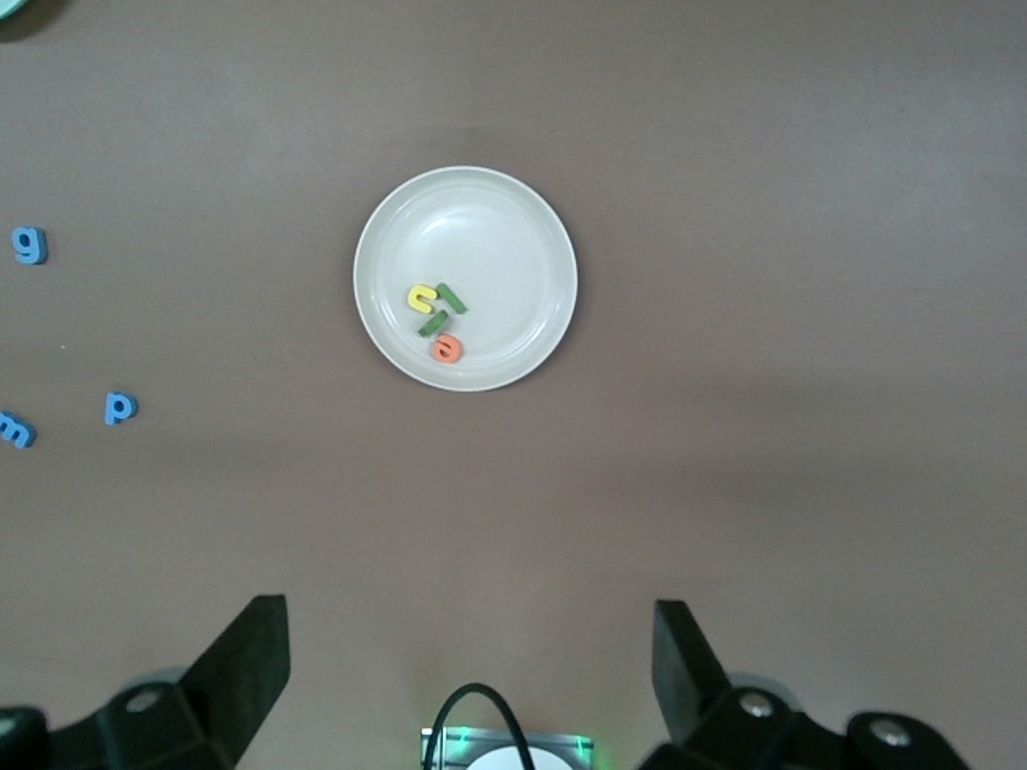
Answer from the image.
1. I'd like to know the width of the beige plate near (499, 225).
around 7.8 in
